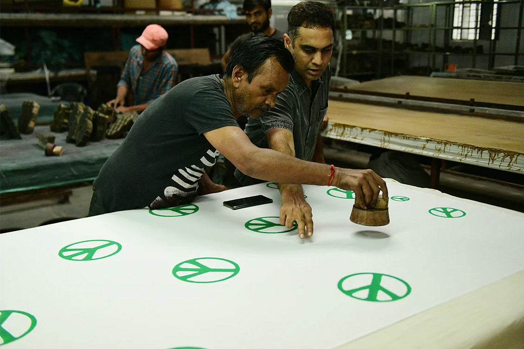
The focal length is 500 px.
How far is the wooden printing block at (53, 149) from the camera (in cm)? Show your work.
Edges: (44, 149), (63, 149)
Physical span ≈ 11.0 cm
Span in the image = 63 - 44 = 19 px
Distance from the camera = focal length · physical span / span in the image = 500 · 11.0 / 19 = 289.5 cm
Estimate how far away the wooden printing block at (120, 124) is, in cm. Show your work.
Edges: (129, 112), (113, 139)
Physical span ≈ 20.5 cm
Span in the image = √((129 - 113)² + (139 - 112)²) = 31 px
Distance from the camera = focal length · physical span / span in the image = 500 · 20.5 / 31 = 330.6 cm
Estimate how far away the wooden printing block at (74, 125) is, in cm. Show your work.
Edges: (78, 102), (72, 143)
Physical span ≈ 27.4 cm
Span in the image = √((78 - 72)² + (143 - 102)²) = 41 px
Distance from the camera = focal length · physical span / span in the image = 500 · 27.4 / 41 = 334.1 cm
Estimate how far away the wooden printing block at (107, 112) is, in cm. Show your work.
Edges: (100, 104), (115, 120)
Physical span ≈ 15.1 cm
Span in the image = √((115 - 100)² + (120 - 104)²) = 22 px
Distance from the camera = focal length · physical span / span in the image = 500 · 15.1 / 22 = 343.2 cm
